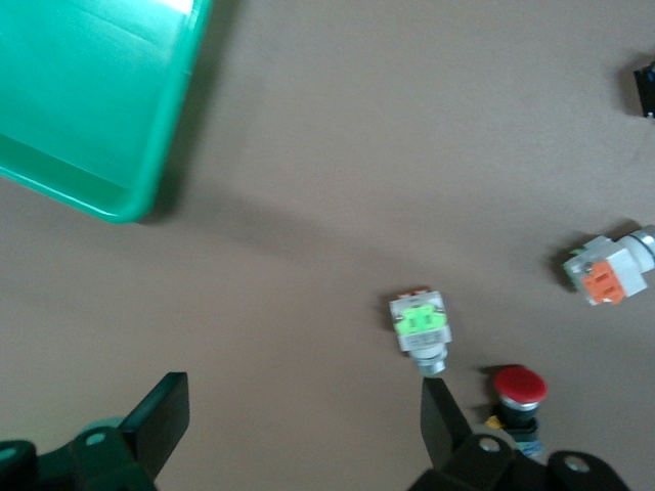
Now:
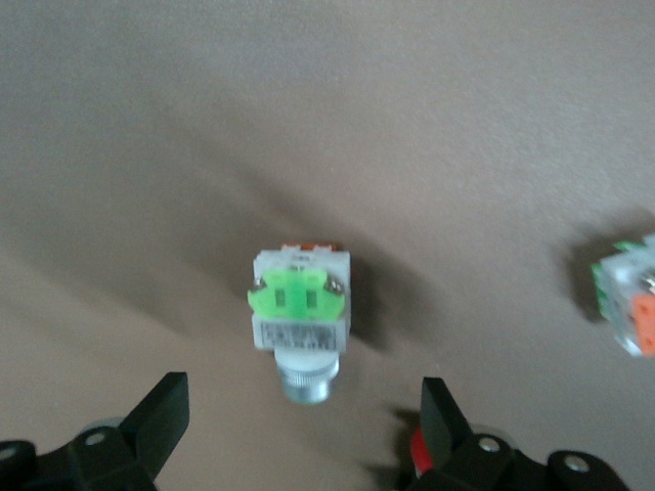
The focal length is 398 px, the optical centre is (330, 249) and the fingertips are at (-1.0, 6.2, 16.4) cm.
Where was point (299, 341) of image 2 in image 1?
[425, 342]
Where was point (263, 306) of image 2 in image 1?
[404, 329]
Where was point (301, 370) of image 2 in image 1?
[427, 358]
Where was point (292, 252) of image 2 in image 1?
[407, 298]
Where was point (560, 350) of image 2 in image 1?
[560, 311]
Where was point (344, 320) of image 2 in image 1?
[447, 325]
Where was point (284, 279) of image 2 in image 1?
[413, 313]
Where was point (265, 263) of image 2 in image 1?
[397, 307]
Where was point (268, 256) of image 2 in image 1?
[396, 303]
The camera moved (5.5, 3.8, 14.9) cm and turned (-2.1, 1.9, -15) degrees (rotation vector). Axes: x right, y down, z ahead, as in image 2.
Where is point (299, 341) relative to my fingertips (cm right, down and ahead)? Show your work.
Same point in image 1: (425, 342)
Lens distortion: small
Without the rotation = (425, 342) rotated by (2.1, -1.9, 15) degrees = (386, 346)
Shift in x = 386 − 299 = 87 px
Pixels from centre = 386 − 330 = 56 px
Depth = (focal length × move right − pixels from centre × move ahead) / shift = (398 × 5.5 − 56 × 14.9) / 87 = (2189 − 834.4) / 87 = 1354.6 / 87 = 15.6 cm
Right of the camera = (x − centre x) × depth / focal length = (299 − 330) × 15.6 / 398 = -1.2 cm
Down from the camera = (y − centre y) × depth / focal length = (341 − 249) × 15.6 / 398 = 3.6 cm
From the fingertips = (right, down, depth) − fingertips = (-1.2, 3.6, 15.6) − (-1.0, 6.2, 16.4) = (-0.2, -2.6, -0.8) cm
Is that point where the fingertips would close? no
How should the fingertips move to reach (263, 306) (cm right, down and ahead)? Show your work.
Same point in image 1: (404, 329)
Lens distortion: small
Without the rotation = (404, 329) rotated by (2.1, -1.9, 15) degrees = (369, 328)
Shift in x = 369 − 263 = 106 px
Pixels from centre = 369 − 330 = 39 px
Depth = (focal length × move right − pixels from centre × move ahead) / shift = (398 × 5.5 − 39 × 14.9) / 106 = (2189 − 581.1) / 106 = 1607.9 / 106 = 15.2 cm
Right of the camera = (x − centre x) × depth / focal length = (263 − 330) × 15.2 / 398 = -2.6 cm
Down from the camera = (y − centre y) × depth / focal length = (306 − 249) × 15.2 / 398 = 2.2 cm
From the fingertips = (right, down, depth) − fingertips = (-2.6, 2.2, 15.2) − (-1.0, 6.2, 16.4) = (-1.6, -4.0, -1.2) cm
Is that point where the fingertips would close? no
